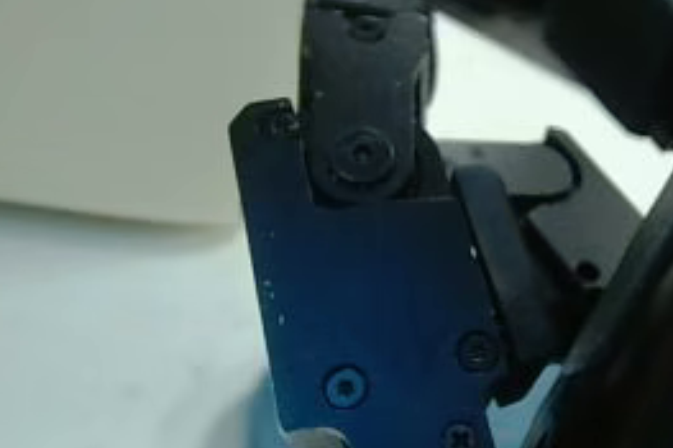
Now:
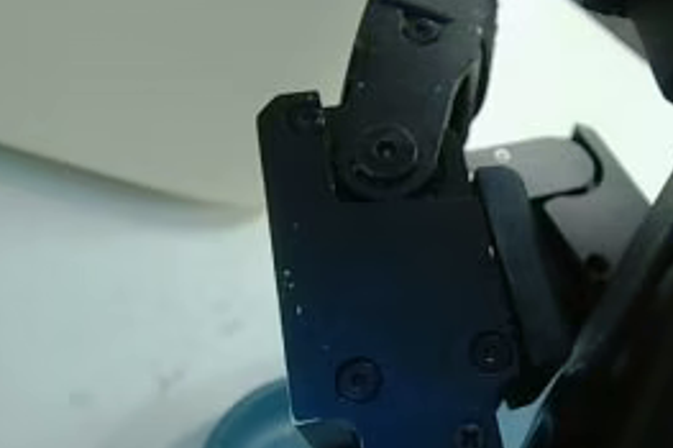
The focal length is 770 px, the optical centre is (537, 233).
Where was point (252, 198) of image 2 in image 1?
[229, 214]
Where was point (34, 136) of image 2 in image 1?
[34, 191]
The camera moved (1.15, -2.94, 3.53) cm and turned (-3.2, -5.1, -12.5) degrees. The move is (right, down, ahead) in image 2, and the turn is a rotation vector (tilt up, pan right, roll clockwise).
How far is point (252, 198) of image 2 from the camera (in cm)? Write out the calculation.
In image 1: (229, 214)
Lens distortion: small
Corrected for the turn = (229, 214) rotated by (3.2, 5.1, 12.5) degrees = (320, 115)
Shift in y = 115 - 198 = -83 px
Pixels from centre = 115 - 233 = -118 px
Depth = (focal length · move down - pixels from centre · move ahead) / shift = (770 · (-2.94) - (-118) · 3.53) / (-83) = (-2263.8 - (-416.54)) / (-83) = -1847.26 / (-83) = 22.3 cm
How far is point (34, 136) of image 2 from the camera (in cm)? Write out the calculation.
In image 1: (34, 191)
Lens distortion: small
Corrected for the turn = (34, 191) rotated by (3.2, 5.1, 12.5) degrees = (147, 55)
Shift in x = 147 - 34 = 113 px
Pixels from centre = 147 - 537 = -390 px
Depth = (focal length · move right - pixels from centre · move ahead) / shift = (770 · 1.15 - (-390) · 3.53) / 113 = (885.5 - (-1376.7)) / 113 = 2262.2 / 113 = 20.0 cm
